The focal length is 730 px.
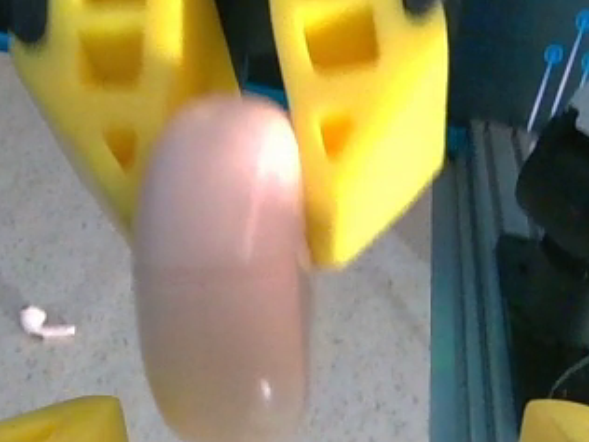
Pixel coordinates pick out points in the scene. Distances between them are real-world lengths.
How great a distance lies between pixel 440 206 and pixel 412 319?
0.16m

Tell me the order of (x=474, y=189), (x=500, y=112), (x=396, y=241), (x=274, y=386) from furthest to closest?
(x=500, y=112)
(x=474, y=189)
(x=396, y=241)
(x=274, y=386)

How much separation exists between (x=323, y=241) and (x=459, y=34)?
25.60 inches

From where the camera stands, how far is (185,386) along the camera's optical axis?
89mm

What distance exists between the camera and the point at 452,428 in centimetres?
41.9

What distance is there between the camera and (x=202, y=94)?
0.11 meters

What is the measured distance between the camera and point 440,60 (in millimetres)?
101

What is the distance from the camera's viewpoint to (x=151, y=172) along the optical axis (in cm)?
8.9

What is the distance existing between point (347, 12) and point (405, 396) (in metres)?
0.36

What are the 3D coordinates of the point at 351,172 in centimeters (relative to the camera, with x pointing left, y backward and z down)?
(-0.8, -9.6, -0.7)

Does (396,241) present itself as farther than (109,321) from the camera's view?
Yes

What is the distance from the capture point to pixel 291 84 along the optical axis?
0.10 metres

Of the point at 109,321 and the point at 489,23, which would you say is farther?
the point at 489,23

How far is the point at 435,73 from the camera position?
10.1 centimetres

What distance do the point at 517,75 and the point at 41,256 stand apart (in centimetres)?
48.2

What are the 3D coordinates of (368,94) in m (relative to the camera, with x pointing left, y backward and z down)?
(-0.010, -0.098, -0.017)

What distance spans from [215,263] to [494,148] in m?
0.66

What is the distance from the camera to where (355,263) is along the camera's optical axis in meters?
0.52

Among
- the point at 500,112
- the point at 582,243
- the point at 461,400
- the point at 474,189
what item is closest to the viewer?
the point at 582,243

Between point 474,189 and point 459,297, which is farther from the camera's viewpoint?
point 474,189

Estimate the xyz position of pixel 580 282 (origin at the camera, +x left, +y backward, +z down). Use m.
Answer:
(-0.172, -0.433, 0.037)

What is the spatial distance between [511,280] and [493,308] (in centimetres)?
3.0

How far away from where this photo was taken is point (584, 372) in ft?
1.46
